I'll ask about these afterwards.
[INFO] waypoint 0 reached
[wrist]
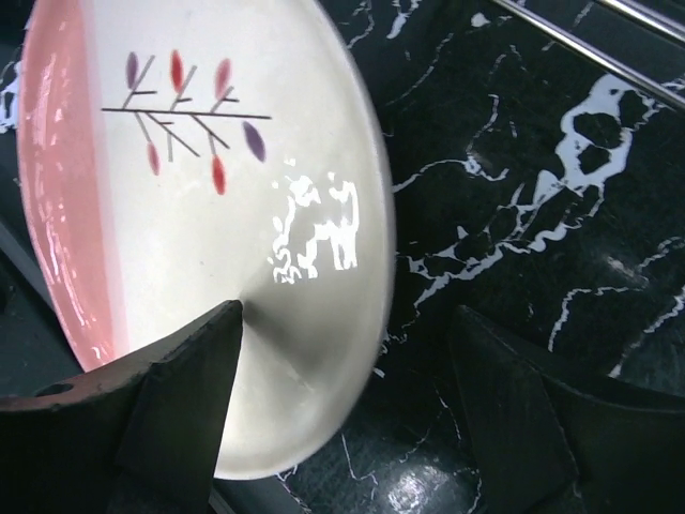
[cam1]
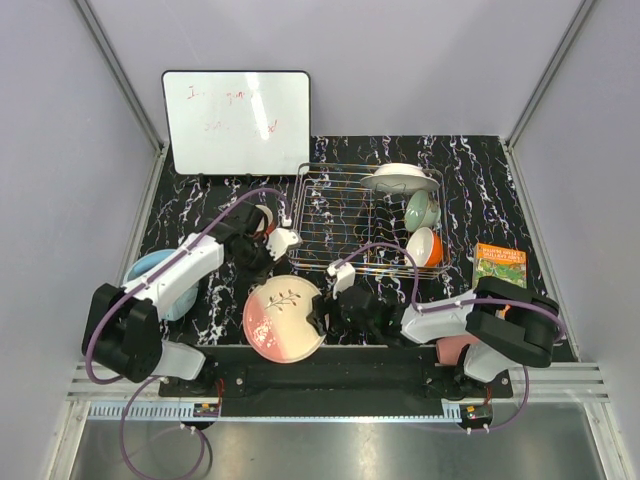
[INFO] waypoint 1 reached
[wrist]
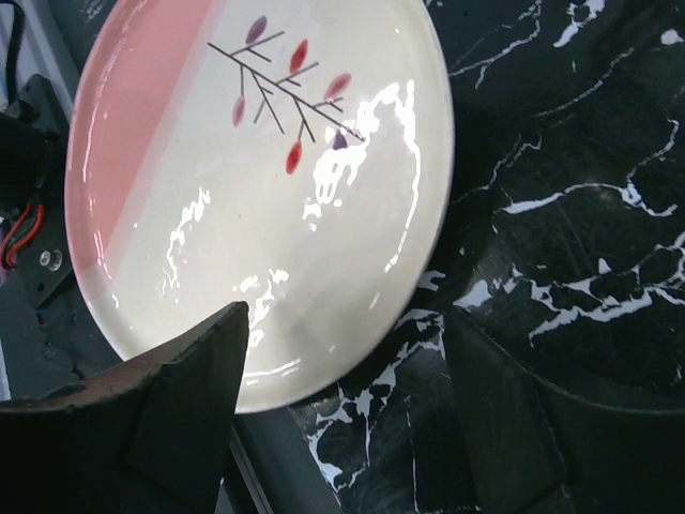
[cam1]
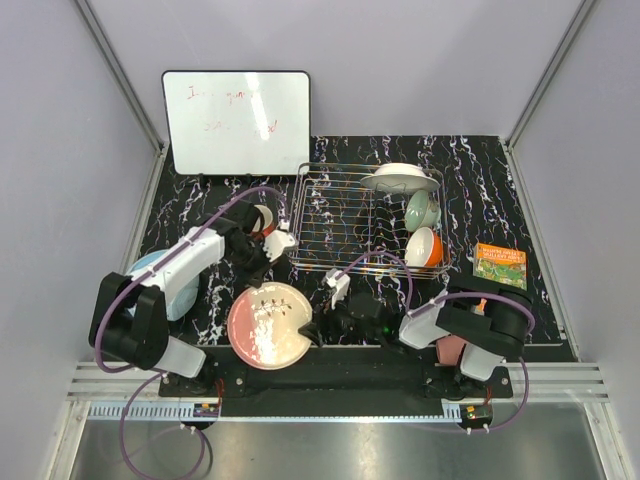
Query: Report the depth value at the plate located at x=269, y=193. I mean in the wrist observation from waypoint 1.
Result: 6.9 inches
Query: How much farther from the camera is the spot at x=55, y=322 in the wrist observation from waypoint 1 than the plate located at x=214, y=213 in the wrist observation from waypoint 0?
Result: 3.7 inches
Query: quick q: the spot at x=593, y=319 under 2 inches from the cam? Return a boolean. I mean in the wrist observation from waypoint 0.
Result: false
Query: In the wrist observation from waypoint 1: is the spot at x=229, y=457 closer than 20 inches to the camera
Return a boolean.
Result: true
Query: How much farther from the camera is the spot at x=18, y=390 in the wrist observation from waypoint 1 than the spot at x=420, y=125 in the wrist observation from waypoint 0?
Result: 3.4 inches
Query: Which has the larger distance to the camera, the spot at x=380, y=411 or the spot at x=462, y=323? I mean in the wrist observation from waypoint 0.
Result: the spot at x=380, y=411
